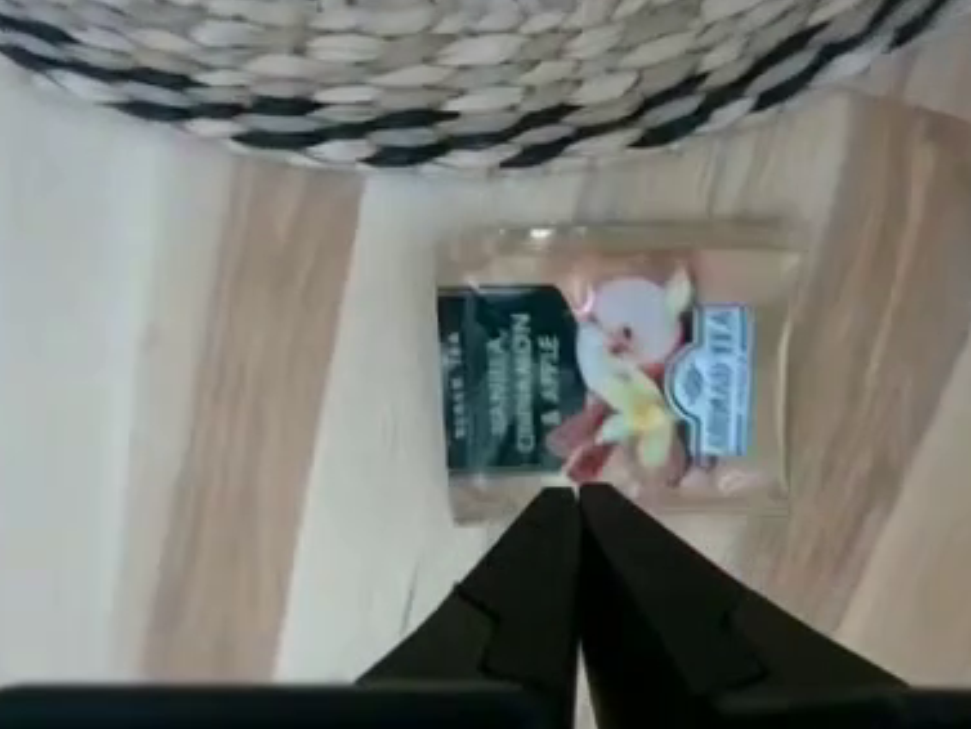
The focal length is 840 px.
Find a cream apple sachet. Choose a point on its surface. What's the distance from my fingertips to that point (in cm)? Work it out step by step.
Where the fingertips would meet: pixel (581, 527), depth ≈ 11.0 cm
Cream apple sachet: pixel (611, 323), depth ≈ 17.9 cm
Forward = object depth - fingertip depth = 17.9 - 11.0 = 6.9 cm
Right of the fingertips ≈ 1.3 cm
Down from the fingertips ≈ -3.1 cm
Straight-line distance = √(forward² + right² + down²) = √(6.9² + 1.3² + (-3.1)²) = 7.7 cm
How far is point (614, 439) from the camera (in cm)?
18.8
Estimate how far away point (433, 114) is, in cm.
16.5
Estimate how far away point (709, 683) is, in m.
0.059
